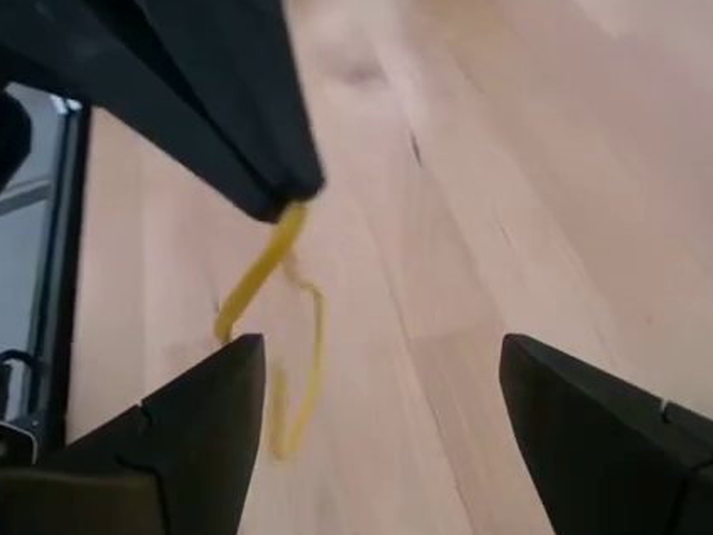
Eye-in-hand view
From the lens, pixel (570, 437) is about 8.2 centimeters away.
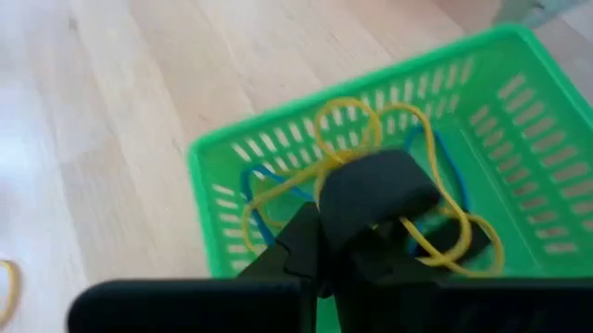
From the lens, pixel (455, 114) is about 16.6 centimeters away.
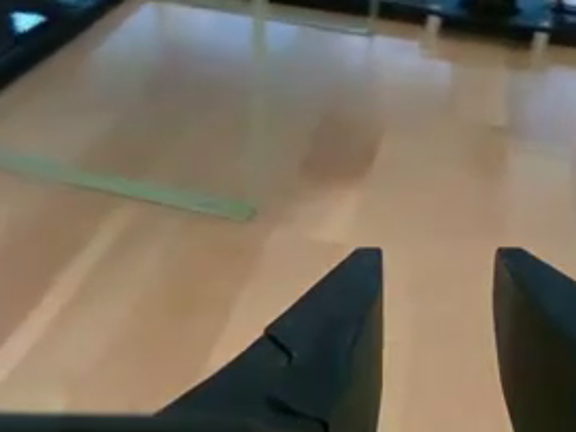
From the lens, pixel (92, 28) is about 65.5 centimeters away.
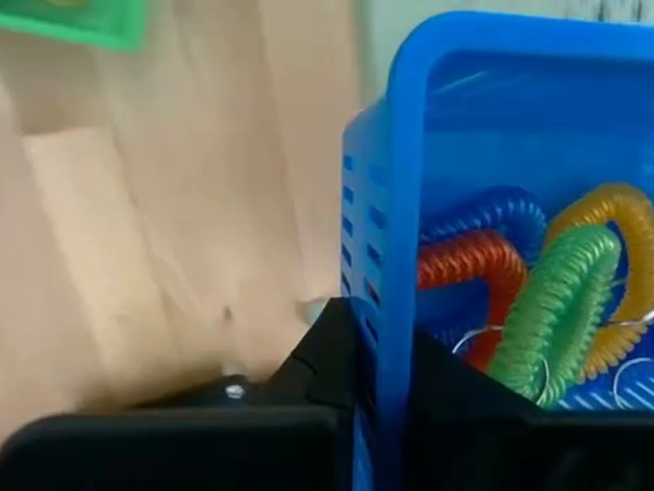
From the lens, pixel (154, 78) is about 24.1 centimeters away.
